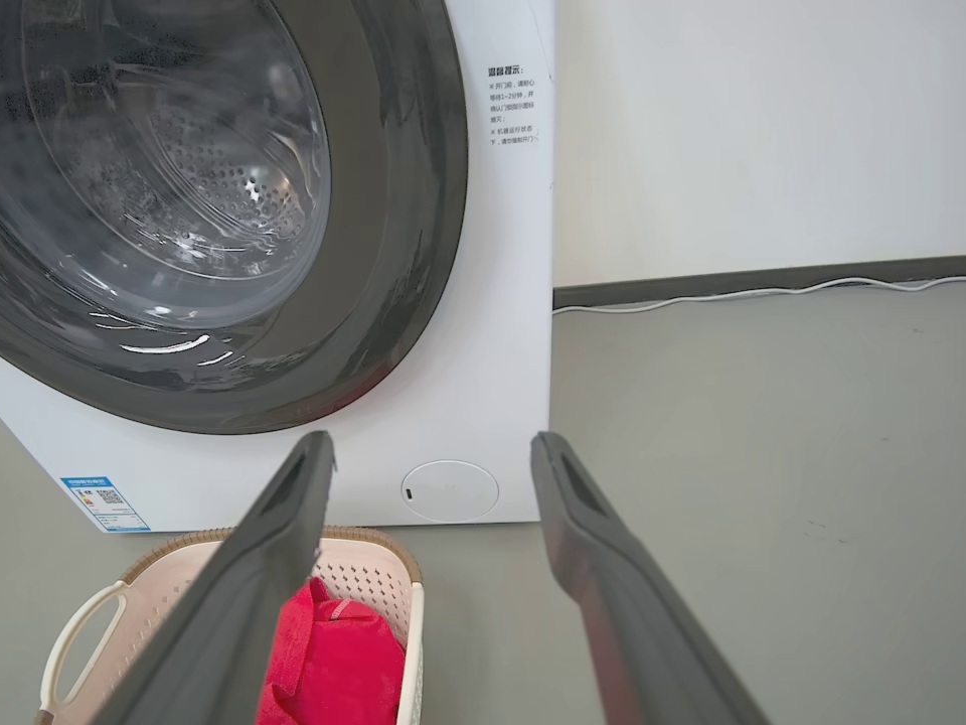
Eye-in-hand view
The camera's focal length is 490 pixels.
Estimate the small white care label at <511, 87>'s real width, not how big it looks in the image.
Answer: about 1.3 inches
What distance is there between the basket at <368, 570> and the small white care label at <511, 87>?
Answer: about 16.6 inches
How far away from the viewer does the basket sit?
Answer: about 18.5 inches
